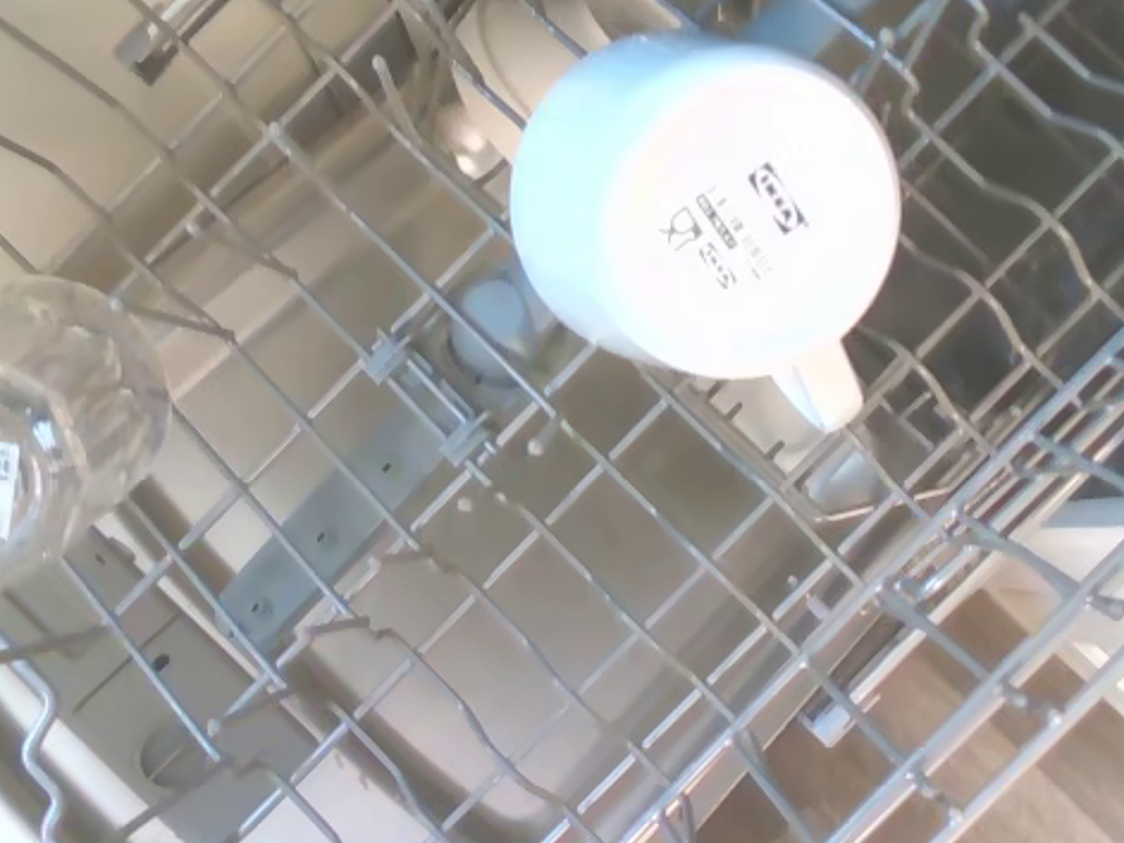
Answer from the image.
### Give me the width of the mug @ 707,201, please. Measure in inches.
4.5

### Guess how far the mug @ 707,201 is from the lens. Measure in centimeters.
37.0

